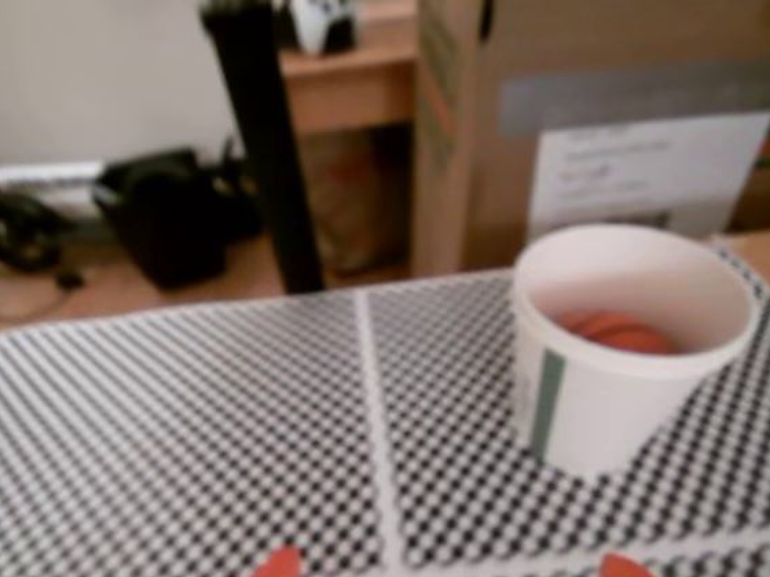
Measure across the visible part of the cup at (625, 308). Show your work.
Real size ≈ 11.2 cm
Endpoints: (517, 414), (693, 242)
Apparent size = sqrt((693 - 517)^2 + (414 - 242)^2) = 246 px
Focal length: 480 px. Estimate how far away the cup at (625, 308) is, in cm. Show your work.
Depth = focal length * real size / apparent size = 480 * 11.2 / 246 = 21.9 cm
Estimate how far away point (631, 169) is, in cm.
44.2
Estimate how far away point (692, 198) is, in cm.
46.7
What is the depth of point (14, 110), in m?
1.605
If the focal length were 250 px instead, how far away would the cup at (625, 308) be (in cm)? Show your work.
Depth = focal length * real size / apparent size = 250 * 11.2 / 246 = 11.4 cm
